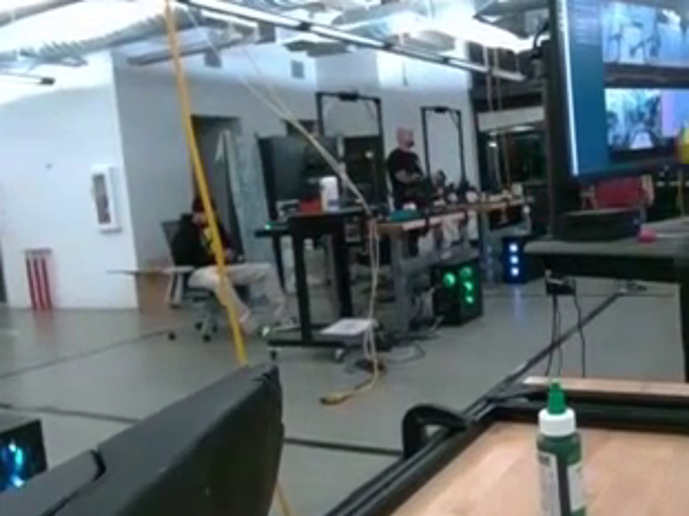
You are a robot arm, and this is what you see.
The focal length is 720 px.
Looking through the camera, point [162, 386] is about 413.2 cm away.
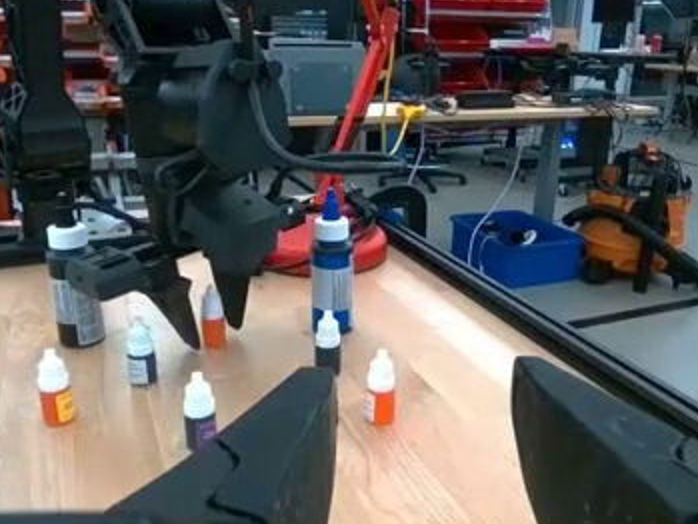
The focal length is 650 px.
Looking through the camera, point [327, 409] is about 8.7 cm away.
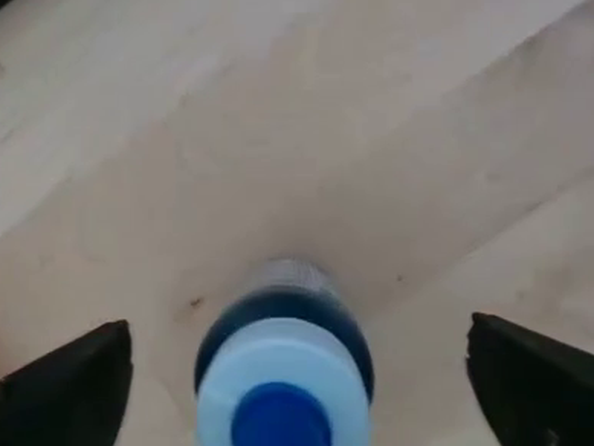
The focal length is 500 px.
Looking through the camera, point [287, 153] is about 16.6 cm away.
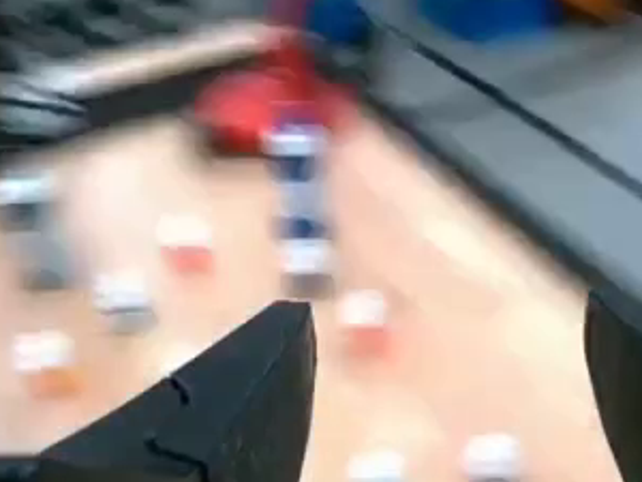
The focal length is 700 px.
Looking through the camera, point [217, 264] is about 56.9 cm away.
